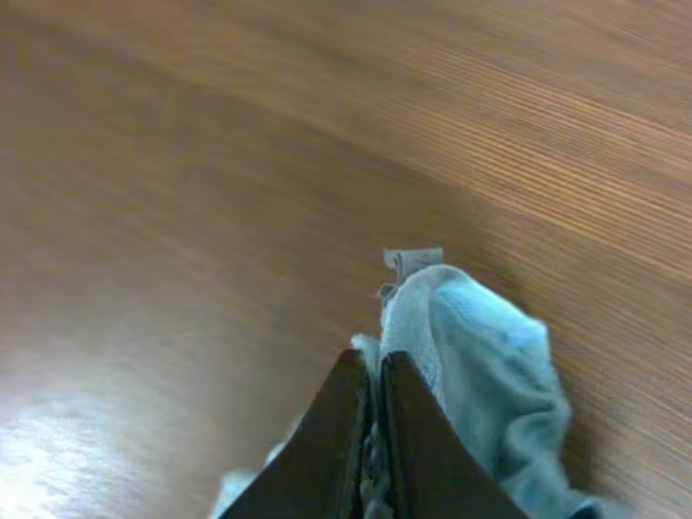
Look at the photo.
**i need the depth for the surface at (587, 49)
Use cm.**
21.1

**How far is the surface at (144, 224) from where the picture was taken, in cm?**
26.0

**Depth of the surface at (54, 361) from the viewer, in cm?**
26.6

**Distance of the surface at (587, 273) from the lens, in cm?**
20.2

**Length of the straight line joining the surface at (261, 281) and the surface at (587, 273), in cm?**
15.5

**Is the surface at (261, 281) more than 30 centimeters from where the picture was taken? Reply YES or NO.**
NO

